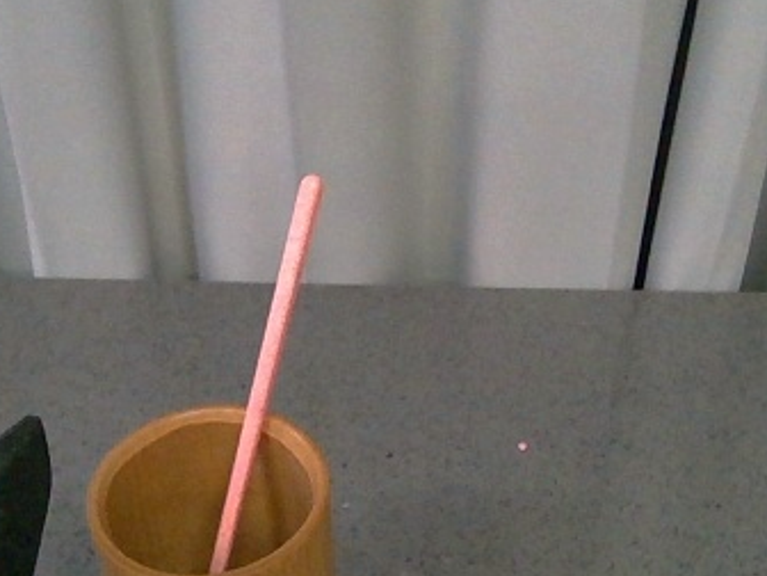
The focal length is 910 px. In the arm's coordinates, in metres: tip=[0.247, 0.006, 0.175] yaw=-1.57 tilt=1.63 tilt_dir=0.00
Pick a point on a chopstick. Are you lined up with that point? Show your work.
Chopstick: at (268, 369)
Going straight down, the gripper lands: below the picture
Offset right in the picture ≈ -0.034 m
Offset up in the picture ≈ 0.189 m
Picture right, in the arm's axes = (cos(yaw), sin(yaw)) = (cos(-1.57), sin(-1.57)) = (0.001, -1.000)
Picture up, in the arm's axes = (-sin(yaw), cos(yaw)) = (1.000, 0.001)
Move = offset right · picture right + offset up · picture up = -0.034 · (0.001, -1.000) + 0.189 · (1.000, 0.001) = (0.189, 0.034) m
Target = tip + move = (0.247, 0.006) + (0.189, 0.034) = (0.436, 0.040) m
Distance to move = √(0.189² + 0.034²) = 0.192 m
Lined up (within 0.02 m)? 0.192 ≥ 0.02, so no
